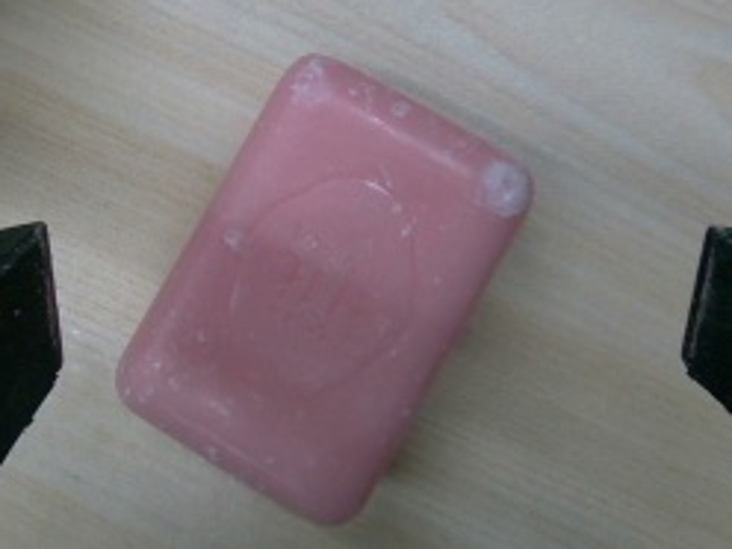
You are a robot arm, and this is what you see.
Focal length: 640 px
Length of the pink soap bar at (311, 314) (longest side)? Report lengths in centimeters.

7.5

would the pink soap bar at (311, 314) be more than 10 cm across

no

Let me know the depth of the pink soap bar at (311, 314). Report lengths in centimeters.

11.4

